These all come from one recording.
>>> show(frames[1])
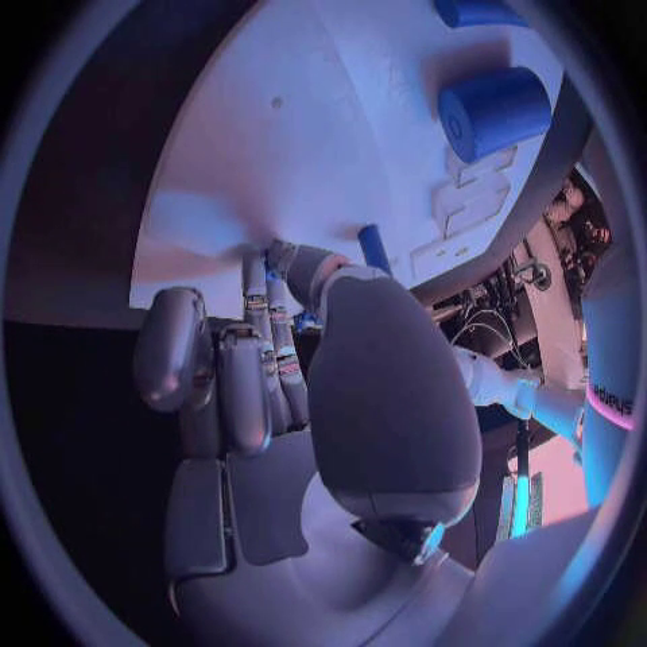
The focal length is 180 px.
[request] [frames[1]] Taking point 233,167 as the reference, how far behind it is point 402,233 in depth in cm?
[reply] ~9.1 centimetres
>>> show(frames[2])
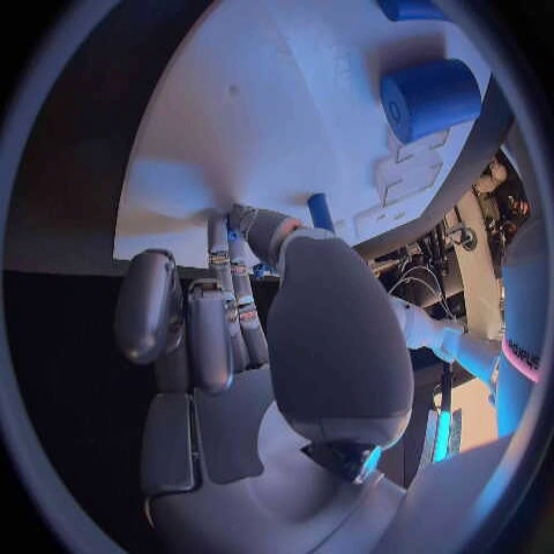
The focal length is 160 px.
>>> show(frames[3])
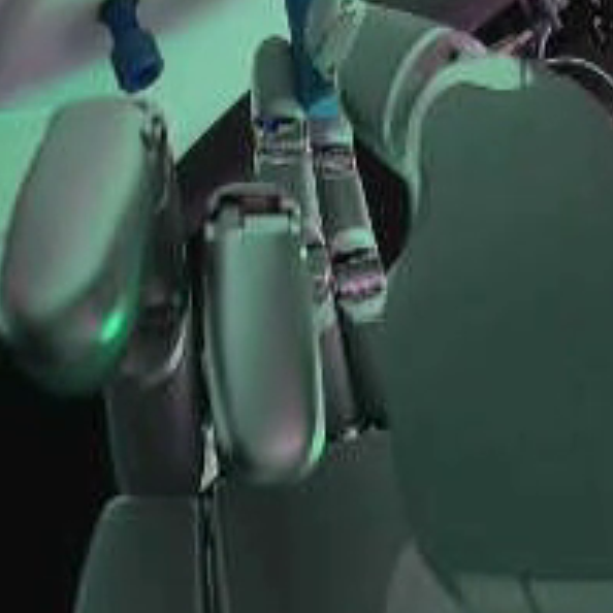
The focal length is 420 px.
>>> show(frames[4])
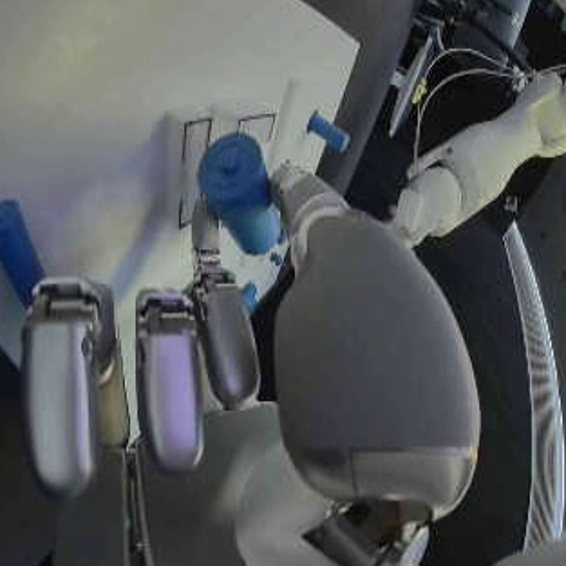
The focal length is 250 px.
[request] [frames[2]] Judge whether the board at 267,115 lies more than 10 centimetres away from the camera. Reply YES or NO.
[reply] NO
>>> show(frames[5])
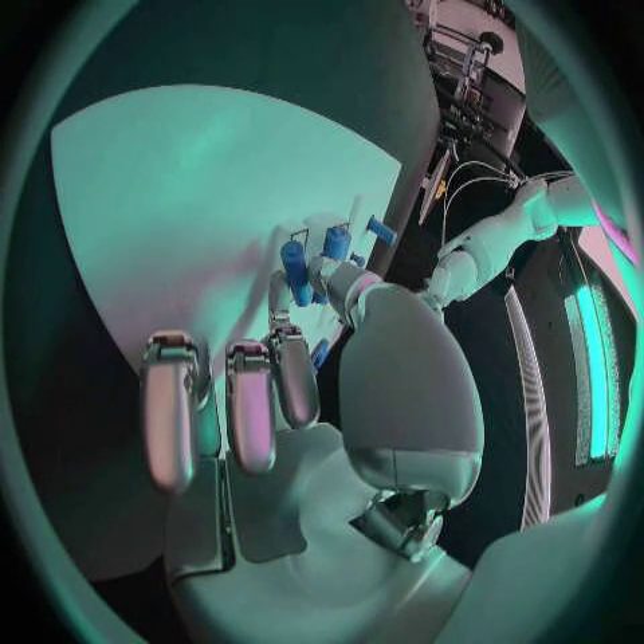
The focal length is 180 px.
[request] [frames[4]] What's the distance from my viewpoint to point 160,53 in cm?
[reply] ~7.9 centimetres
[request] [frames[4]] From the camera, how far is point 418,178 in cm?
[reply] ~34.9 centimetres
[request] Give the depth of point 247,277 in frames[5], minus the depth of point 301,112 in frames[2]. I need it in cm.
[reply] 5.1 centimetres
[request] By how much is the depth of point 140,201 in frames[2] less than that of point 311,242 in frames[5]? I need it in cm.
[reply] 5.4 centimetres
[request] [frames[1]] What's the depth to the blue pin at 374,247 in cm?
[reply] ~12.3 centimetres
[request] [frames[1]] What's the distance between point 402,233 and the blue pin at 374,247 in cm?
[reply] ~6.5 centimetres
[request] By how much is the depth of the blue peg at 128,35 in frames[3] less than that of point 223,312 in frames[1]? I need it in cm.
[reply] 10.6 centimetres
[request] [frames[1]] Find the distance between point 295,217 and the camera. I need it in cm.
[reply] ~11.6 centimetres
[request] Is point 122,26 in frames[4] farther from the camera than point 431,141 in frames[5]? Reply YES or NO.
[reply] NO
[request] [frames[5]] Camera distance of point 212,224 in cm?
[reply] ~8.0 centimetres
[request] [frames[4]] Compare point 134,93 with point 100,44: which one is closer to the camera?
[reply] point 100,44
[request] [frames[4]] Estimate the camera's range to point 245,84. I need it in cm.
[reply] ~13.7 centimetres
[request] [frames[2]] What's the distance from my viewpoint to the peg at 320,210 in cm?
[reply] ~12.3 centimetres
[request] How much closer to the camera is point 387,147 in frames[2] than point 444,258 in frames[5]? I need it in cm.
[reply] 24.7 centimetres
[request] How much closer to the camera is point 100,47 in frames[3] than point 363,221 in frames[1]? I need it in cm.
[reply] 2.2 centimetres
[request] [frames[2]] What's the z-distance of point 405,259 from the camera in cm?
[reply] ~102.3 centimetres
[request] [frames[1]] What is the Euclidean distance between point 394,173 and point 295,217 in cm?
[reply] ~7.1 centimetres
